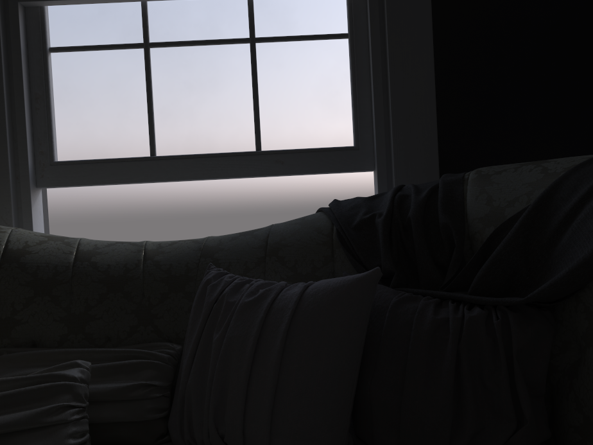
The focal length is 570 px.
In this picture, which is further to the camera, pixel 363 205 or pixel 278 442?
pixel 363 205

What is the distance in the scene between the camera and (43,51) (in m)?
2.30

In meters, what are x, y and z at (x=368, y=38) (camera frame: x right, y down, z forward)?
(0.29, -0.74, 2.29)

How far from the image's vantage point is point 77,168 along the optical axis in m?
2.30

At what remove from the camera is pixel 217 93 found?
2322 millimetres

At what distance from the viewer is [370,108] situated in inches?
90.4

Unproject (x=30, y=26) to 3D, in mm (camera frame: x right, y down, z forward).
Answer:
(-1058, -781, 2293)

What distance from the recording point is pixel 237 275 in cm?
155

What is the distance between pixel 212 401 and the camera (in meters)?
1.31

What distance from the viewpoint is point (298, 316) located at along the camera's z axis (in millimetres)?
1324

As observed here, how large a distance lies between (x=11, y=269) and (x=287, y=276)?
2.68 feet

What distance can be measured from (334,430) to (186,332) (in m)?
0.51

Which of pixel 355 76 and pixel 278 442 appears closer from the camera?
pixel 278 442

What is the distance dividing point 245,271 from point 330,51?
1092mm

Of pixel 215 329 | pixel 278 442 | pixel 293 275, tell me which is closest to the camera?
pixel 278 442

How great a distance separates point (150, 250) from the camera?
5.89 ft

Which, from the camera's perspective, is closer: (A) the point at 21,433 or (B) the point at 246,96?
(A) the point at 21,433

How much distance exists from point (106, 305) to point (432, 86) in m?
1.44

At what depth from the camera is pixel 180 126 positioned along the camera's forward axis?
2.32m

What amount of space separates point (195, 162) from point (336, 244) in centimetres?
87

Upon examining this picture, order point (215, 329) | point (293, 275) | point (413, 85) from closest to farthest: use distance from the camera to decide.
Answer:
point (215, 329) → point (293, 275) → point (413, 85)

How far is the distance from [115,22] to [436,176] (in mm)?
1426

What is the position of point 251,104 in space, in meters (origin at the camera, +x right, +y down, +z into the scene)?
(-0.18, -0.48, 2.32)
